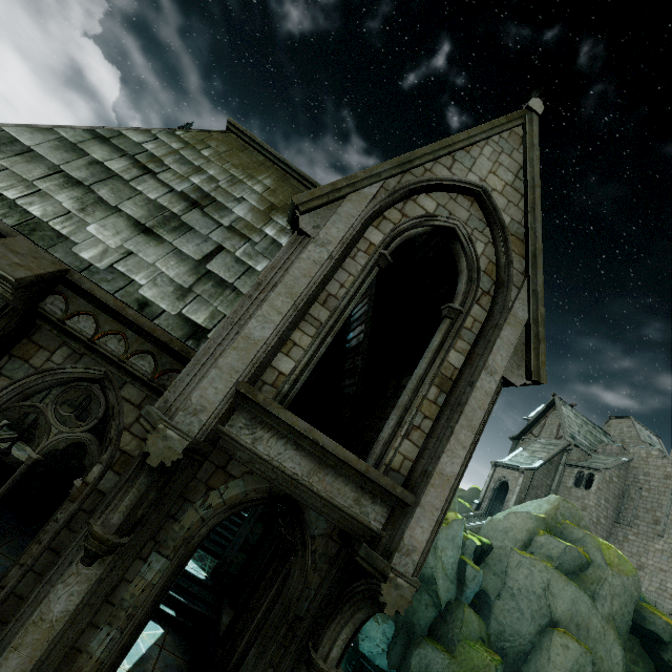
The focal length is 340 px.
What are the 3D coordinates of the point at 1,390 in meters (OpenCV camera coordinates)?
(-5.17, 0.84, 5.20)

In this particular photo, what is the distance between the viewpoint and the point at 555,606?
18188mm

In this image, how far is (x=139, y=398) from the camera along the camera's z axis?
567 centimetres

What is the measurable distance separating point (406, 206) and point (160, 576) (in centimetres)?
757

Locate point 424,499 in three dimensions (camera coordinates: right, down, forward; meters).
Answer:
(1.35, 2.49, 5.12)

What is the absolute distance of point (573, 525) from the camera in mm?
22016

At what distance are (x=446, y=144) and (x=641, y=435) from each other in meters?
46.5

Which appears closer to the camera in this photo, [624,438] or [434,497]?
[434,497]

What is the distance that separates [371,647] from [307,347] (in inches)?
815

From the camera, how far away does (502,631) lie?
1898 centimetres

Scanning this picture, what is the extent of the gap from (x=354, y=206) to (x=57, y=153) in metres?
6.01

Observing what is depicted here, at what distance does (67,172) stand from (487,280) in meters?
8.43

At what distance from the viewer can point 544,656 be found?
16875mm

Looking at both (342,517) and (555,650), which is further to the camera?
(555,650)

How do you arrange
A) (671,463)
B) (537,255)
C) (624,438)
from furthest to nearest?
1. (624,438)
2. (671,463)
3. (537,255)

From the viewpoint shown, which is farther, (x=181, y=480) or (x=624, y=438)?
(x=624, y=438)

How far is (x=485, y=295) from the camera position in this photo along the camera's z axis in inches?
255

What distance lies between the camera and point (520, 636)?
18.4 m

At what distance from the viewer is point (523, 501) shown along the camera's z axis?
3178 centimetres

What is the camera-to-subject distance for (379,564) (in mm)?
4715

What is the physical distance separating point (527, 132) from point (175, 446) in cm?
904

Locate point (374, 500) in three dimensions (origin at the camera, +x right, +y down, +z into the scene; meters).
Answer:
(0.59, 2.51, 5.14)

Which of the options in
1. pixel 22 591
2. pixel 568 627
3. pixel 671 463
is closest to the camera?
pixel 22 591
